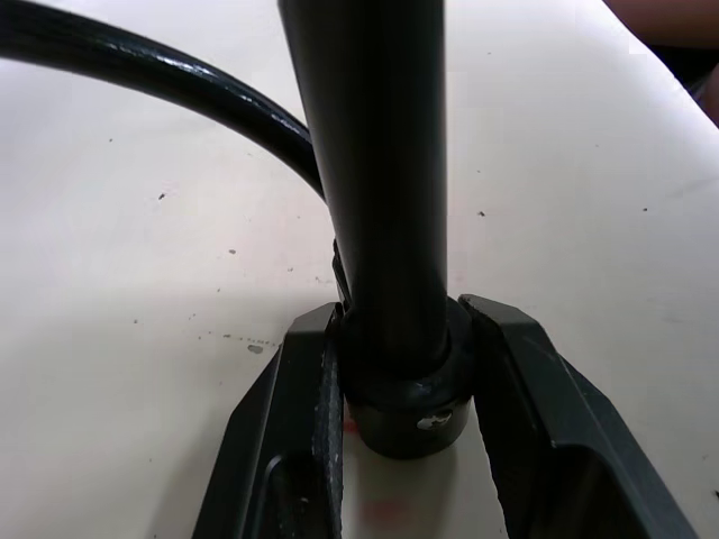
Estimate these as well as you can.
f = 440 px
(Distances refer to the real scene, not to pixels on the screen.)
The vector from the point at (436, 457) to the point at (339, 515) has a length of 0.03 metres.
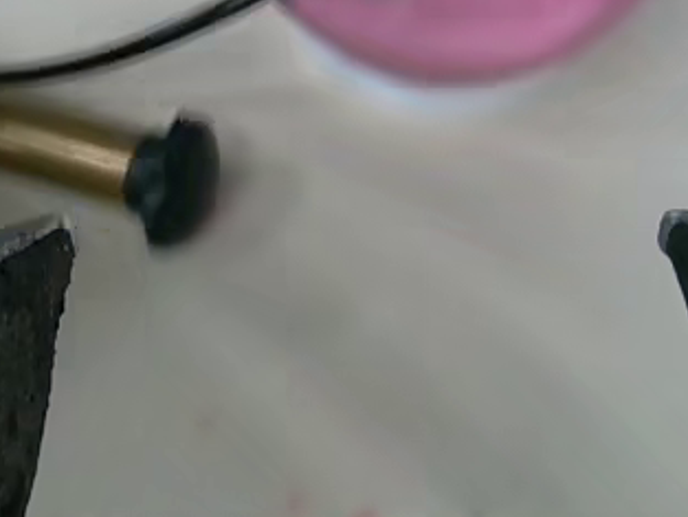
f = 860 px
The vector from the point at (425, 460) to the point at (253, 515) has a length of 0.05 metres.
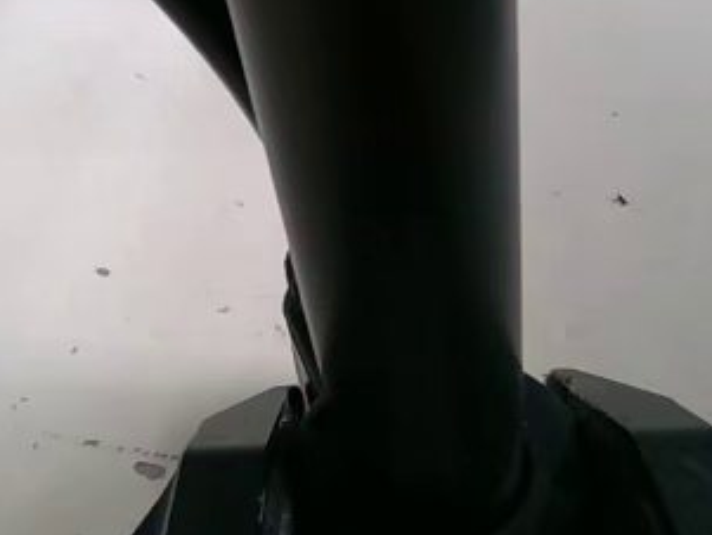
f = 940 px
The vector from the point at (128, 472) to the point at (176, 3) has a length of 0.06 metres.
